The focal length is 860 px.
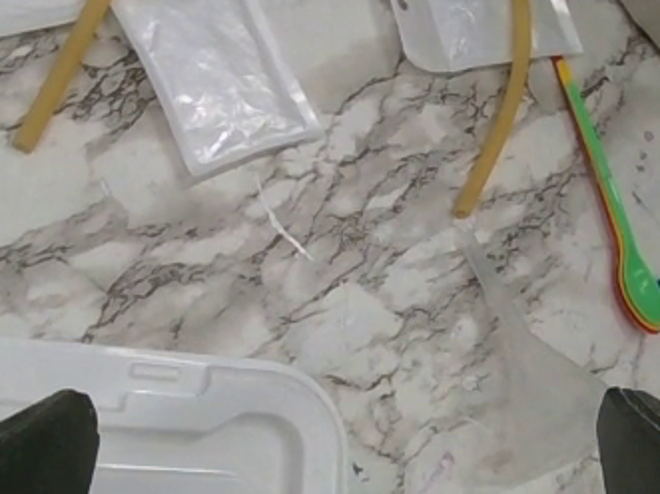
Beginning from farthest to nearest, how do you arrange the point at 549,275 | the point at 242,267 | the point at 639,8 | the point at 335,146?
1. the point at 639,8
2. the point at 549,275
3. the point at 335,146
4. the point at 242,267

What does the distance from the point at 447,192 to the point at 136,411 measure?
16.0 centimetres

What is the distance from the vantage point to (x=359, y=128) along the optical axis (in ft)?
1.181

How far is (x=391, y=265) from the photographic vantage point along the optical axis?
34.9 centimetres

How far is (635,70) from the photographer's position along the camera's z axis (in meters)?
0.426

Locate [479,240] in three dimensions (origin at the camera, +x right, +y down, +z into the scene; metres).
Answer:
(0.064, -0.003, 0.367)

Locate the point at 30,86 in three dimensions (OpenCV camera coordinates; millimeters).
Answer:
(-105, -56, 316)

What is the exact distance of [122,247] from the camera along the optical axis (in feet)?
1.025

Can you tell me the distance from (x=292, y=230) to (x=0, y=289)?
106mm

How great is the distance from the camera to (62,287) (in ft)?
0.989

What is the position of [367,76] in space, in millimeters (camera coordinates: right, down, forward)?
(17, -71, 367)

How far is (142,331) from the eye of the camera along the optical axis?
307mm

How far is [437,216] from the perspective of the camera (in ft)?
1.192

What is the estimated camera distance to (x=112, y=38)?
33.1cm

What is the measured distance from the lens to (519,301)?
1.204 ft

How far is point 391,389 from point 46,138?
0.156 m

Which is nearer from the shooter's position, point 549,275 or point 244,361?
point 244,361

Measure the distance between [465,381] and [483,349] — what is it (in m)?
0.017

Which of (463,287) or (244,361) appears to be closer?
(244,361)

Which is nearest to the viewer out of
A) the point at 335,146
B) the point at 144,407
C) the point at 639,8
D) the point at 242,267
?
the point at 144,407

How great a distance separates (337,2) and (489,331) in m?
0.152

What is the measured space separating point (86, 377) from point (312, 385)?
77 mm
